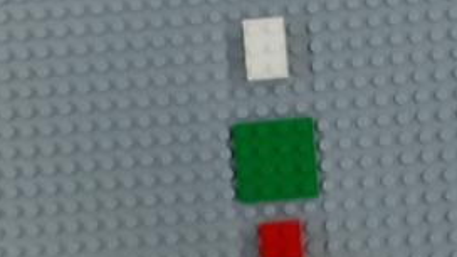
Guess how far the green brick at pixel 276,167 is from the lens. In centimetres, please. 29.7
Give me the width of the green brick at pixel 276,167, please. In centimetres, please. 3.1
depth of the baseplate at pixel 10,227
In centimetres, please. 30.4
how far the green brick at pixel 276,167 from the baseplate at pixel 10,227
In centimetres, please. 10.9
